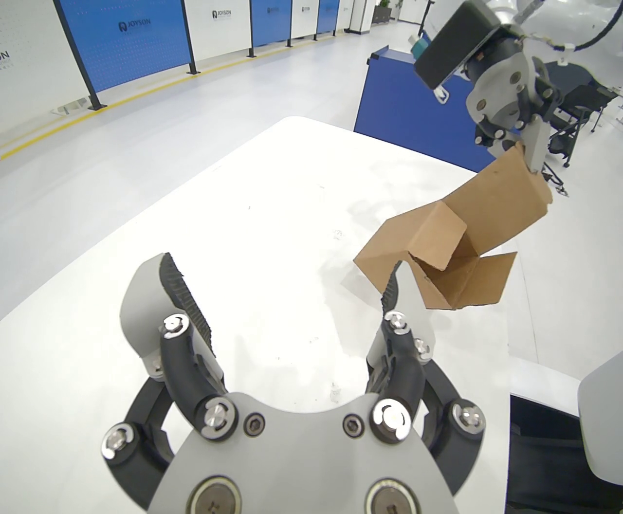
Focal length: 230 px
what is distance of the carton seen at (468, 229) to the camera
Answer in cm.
27.8 centimetres
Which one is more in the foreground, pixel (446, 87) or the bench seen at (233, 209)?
The bench seen at (233, 209)
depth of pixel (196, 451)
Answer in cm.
5.3 centimetres
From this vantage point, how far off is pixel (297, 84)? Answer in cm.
309.7 centimetres
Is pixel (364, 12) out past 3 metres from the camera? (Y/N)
Y
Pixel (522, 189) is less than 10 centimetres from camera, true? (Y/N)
N
